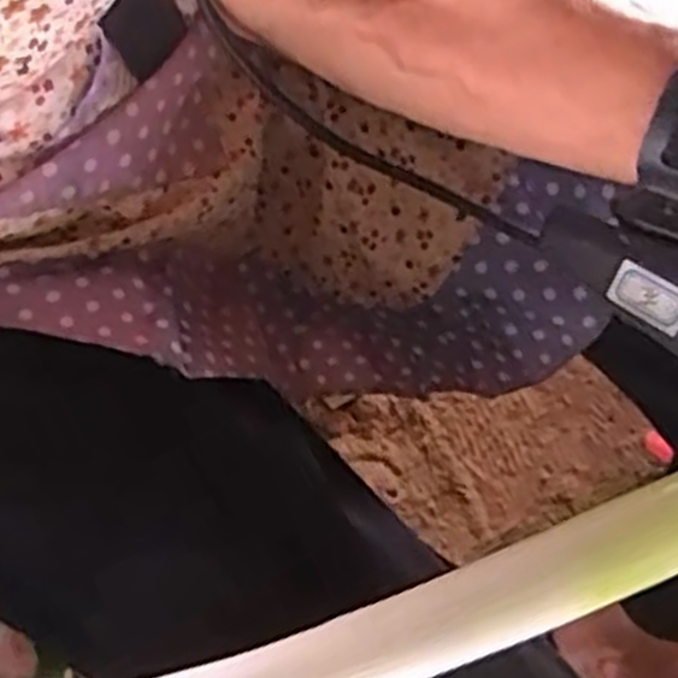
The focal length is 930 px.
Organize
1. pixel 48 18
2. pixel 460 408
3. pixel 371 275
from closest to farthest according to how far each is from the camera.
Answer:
pixel 48 18, pixel 371 275, pixel 460 408

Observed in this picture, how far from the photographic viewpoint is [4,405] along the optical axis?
1.019 feet

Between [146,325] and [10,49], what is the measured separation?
12.1cm

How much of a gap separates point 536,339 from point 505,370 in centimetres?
2.5

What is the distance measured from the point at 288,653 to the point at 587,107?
7.45 inches

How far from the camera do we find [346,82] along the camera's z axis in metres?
0.34

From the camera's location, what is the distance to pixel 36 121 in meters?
0.30

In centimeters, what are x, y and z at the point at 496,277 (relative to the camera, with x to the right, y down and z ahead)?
(6.3, -2.6, 38.5)

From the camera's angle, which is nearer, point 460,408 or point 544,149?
point 544,149

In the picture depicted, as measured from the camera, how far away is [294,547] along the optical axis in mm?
306

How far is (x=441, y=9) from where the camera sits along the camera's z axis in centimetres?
31.3

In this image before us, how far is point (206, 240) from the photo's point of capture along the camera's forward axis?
15.81 inches

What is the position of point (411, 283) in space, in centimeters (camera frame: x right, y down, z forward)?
(3.0, -2.4, 40.0)

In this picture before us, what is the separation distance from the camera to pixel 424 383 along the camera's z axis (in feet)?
1.49

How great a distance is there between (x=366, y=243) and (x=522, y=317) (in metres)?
0.07

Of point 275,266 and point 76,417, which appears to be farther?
point 275,266

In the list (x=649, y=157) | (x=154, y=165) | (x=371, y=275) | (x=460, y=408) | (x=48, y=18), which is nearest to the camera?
(x=48, y=18)

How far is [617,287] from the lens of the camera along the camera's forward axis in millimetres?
311

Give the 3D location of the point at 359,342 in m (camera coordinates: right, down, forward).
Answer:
(0.009, 0.001, 0.460)

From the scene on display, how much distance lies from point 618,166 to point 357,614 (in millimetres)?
161

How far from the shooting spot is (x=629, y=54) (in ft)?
0.95

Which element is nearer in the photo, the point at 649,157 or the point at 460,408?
the point at 649,157

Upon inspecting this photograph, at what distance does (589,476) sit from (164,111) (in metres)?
0.53
